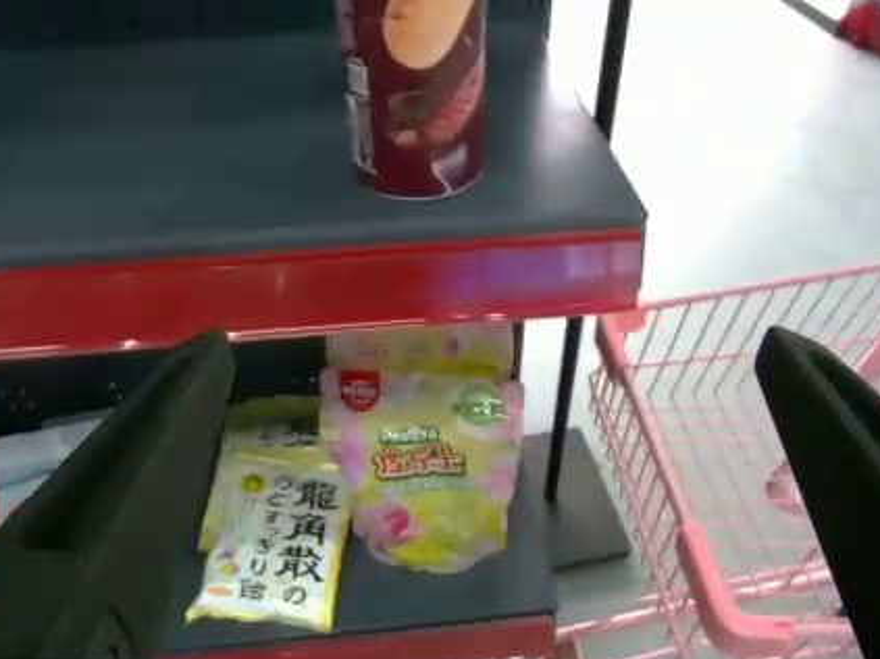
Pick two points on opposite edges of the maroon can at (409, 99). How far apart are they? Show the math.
True size: about 6.1 cm
Edges: (346, 99), (483, 99)
Size in pixels = 483 - 346 = 137 px
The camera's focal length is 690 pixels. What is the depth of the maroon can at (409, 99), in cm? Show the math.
Distance = focal length * true size / size in pixels = 690 * 6.1 / 137 = 30.7 cm
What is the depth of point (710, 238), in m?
1.98
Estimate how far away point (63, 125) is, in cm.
41.7
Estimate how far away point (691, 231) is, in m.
2.01
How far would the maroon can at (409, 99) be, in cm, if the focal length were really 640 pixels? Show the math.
Distance = focal length * true size / size in pixels = 640 * 6.1 / 137 = 28.5 cm
